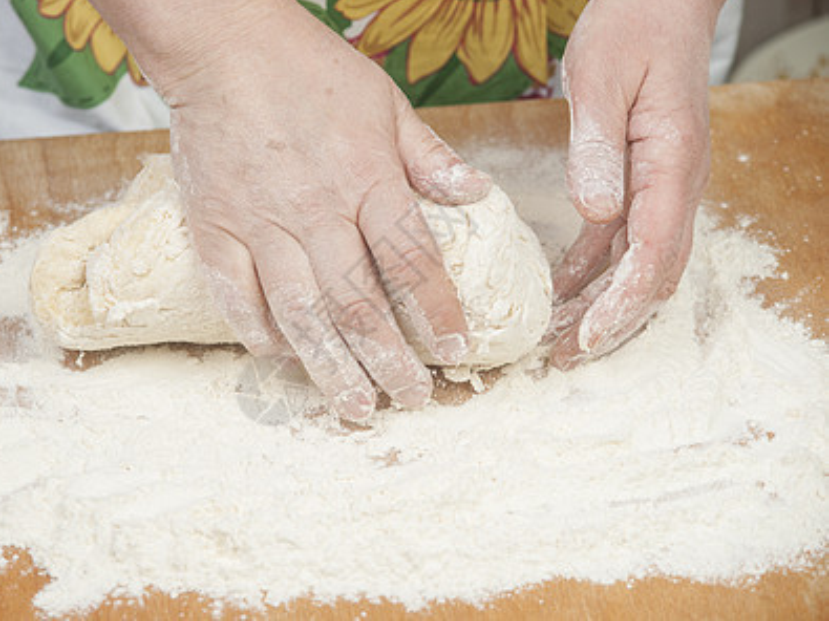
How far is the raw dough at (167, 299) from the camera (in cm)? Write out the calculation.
Edges: (38, 250), (551, 277)
True size ≈ 18.8 cm
Size in the image = √((551 - 38)² + (277 - 250)²) = 514 px
Focal length ≈ 1860 px
Distance from the camera = focal length · true size / size in the image = 1860 · 18.8 / 514 = 68.0 cm
